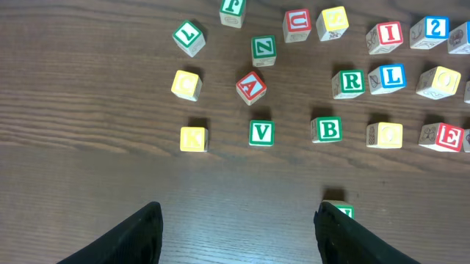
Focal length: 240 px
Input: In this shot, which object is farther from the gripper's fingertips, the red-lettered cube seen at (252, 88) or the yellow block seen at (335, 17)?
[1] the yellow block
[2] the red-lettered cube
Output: 1
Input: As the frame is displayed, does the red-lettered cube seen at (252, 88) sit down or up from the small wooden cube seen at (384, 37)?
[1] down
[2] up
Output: 1
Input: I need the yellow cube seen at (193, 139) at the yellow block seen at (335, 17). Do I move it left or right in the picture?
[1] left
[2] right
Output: 2
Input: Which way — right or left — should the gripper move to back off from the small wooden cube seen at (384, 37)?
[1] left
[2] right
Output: 1
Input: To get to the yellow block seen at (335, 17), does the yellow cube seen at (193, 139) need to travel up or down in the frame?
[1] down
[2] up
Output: 2
